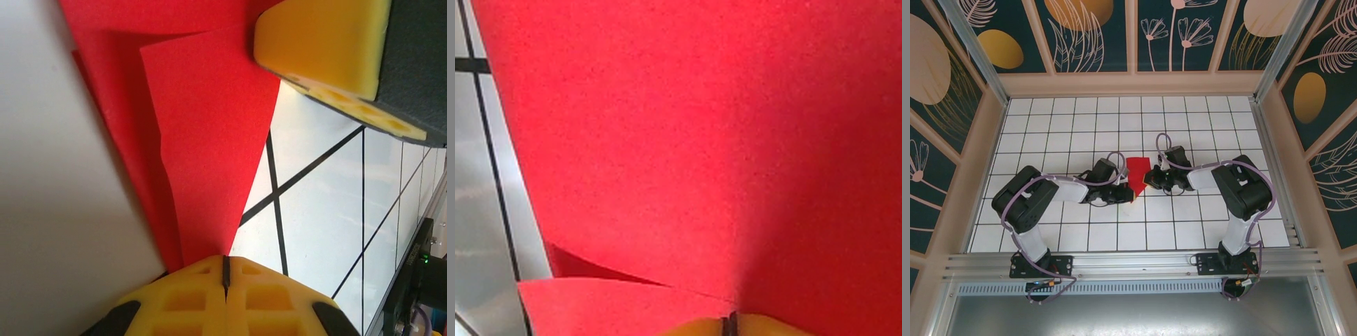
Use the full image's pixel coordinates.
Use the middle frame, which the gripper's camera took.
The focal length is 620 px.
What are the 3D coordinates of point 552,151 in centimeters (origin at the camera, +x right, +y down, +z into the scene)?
(-2.6, -0.4, 13.3)

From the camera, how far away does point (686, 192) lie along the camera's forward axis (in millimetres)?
98

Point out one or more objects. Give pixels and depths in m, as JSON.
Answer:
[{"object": "red paper sheet", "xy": [689, 23], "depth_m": 0.085}]

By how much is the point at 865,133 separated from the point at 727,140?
0.02 meters

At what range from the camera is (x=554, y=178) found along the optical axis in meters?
0.14

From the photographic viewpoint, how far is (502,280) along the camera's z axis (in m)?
0.19

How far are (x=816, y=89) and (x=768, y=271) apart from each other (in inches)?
1.14

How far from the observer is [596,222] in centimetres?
12.6

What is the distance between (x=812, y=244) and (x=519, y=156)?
0.291 ft

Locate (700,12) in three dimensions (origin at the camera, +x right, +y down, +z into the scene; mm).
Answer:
(3, -21, 83)

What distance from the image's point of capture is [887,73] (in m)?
0.06

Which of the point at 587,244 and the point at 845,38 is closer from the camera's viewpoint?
the point at 845,38

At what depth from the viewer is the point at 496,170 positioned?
0.554 feet

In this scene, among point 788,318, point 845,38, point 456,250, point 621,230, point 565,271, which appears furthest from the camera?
point 456,250

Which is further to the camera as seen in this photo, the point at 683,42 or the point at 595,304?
the point at 595,304

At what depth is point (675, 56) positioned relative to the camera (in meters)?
0.09

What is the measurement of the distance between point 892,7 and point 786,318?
0.05 metres

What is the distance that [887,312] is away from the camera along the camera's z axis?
72 mm
